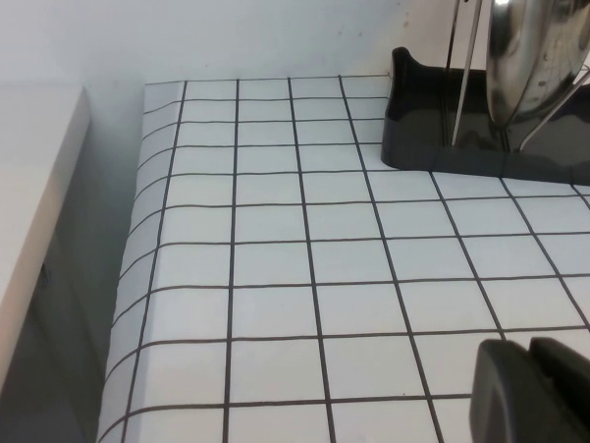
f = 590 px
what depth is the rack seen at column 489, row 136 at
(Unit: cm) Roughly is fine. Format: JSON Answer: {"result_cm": 49}
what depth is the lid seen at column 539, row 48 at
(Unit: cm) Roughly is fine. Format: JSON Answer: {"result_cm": 37}
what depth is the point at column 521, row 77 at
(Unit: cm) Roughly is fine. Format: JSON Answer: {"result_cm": 39}
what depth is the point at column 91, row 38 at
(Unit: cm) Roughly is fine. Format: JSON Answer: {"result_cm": 53}
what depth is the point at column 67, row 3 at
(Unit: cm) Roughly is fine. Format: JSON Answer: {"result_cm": 51}
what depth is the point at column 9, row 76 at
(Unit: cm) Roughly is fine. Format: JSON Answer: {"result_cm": 54}
